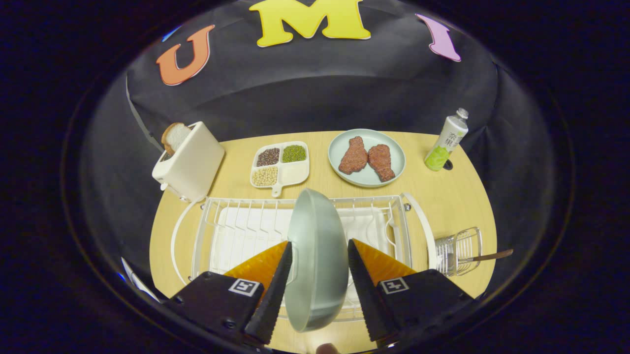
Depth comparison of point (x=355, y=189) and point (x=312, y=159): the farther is point (x=312, y=159).
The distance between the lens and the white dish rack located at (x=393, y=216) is 31.5cm.
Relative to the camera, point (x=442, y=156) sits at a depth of 32.8cm.
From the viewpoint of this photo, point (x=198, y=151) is 32.6cm away.
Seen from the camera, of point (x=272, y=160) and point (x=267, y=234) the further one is point (x=272, y=160).
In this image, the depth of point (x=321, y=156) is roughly 44.9cm.
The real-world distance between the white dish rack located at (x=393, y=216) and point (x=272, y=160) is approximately 36.6cm.
